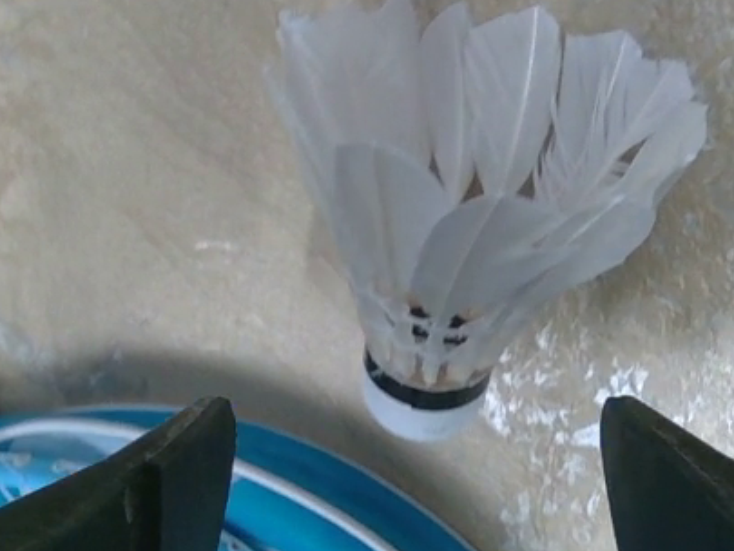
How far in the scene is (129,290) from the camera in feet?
0.632

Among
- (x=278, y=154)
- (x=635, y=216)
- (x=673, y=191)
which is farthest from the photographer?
(x=278, y=154)

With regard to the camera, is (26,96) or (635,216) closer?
(635,216)

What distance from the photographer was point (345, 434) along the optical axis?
19.0 cm

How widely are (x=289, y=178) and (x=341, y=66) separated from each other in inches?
1.09

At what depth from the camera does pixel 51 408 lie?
0.214 meters

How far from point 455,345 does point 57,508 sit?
0.225 feet

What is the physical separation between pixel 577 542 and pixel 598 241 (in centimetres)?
9.4

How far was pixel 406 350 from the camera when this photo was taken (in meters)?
0.138

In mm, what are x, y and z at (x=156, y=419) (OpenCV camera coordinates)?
(-50, 35, 190)

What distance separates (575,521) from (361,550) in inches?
2.01

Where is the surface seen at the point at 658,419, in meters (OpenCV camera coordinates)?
(0.048, 0.024, 0.125)

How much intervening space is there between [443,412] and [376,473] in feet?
0.166

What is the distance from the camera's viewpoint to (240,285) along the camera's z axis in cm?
18.3

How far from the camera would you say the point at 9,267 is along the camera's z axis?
20.0 cm

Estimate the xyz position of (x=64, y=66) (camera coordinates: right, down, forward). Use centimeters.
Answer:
(-6.4, -4.4, 17.6)

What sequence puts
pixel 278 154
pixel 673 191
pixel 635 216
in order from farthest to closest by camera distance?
pixel 278 154
pixel 673 191
pixel 635 216

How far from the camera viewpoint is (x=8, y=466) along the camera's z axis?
0.190 m

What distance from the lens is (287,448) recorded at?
0.187m

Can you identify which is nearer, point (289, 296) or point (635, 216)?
point (635, 216)

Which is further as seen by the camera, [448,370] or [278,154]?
[278,154]

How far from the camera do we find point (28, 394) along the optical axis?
214 mm
